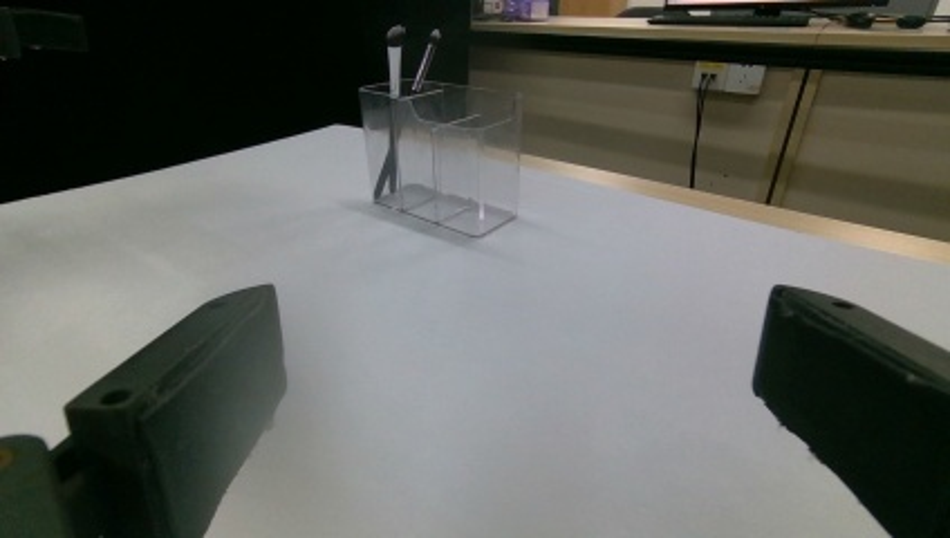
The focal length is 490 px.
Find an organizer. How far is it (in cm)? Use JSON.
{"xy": [444, 131], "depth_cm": 35.2}
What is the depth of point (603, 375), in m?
0.25
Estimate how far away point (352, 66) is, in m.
1.08
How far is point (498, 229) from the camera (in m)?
0.39
